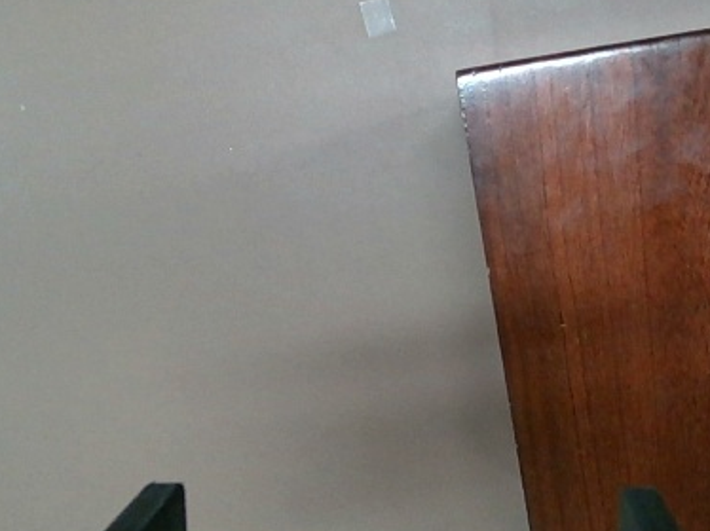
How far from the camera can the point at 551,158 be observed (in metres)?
0.392

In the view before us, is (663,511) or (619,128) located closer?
(663,511)

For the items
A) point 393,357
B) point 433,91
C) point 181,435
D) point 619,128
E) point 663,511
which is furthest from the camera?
point 181,435

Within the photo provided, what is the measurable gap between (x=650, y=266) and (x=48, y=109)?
51.4 cm

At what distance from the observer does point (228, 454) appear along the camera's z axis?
2.231ft

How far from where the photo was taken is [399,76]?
60.2 cm

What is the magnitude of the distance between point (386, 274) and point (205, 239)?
0.517 feet

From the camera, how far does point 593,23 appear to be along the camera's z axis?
0.570m

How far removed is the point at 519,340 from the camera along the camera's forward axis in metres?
0.412

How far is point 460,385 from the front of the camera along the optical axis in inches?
25.09

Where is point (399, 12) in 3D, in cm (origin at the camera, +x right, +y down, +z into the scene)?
(3.7, -20.8, 59.3)

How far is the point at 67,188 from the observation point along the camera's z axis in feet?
2.174

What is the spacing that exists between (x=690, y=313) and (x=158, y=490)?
0.329 meters

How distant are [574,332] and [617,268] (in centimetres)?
4.4

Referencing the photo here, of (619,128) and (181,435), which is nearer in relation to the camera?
(619,128)

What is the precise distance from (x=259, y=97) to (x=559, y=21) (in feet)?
0.840

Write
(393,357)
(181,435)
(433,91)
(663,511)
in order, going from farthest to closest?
(181,435), (393,357), (433,91), (663,511)

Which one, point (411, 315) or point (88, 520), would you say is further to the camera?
point (88, 520)

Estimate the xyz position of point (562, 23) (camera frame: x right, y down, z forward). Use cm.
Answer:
(16.9, -19.7, 57.4)

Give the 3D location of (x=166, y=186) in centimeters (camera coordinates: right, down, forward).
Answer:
(-15.9, -6.8, 64.9)

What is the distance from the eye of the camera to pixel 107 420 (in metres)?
0.693

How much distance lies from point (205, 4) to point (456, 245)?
0.948 ft

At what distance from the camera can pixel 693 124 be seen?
0.377 m
